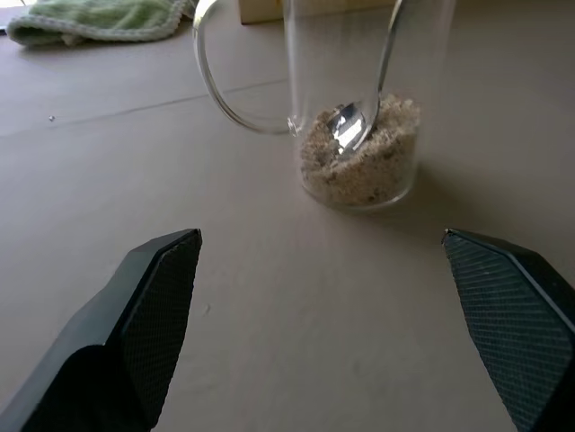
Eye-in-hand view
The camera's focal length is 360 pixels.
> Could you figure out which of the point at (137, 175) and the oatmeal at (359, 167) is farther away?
the point at (137, 175)
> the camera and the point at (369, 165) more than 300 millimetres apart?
nope
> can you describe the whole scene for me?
a clear mug with a handle stands on a plain greyish surface, with a metal spoon resting in the crumbly beige contents at its bottom. a green cloth with a pale edge lies at the back left, and part of a tan object shows behind the mug. two dark, ridged gripper fingers reach in from the bottom corners.
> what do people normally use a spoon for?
stirring, scooping or eating food
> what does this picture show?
a robot gripper's two dark fingers are open over a pale surface, facing a clear glass mug with a spoon and some grainy beige stuff in it.
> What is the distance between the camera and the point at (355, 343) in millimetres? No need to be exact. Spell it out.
one hundred thirty-two millimetres
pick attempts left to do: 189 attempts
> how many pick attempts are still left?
there are 189 attempts left.
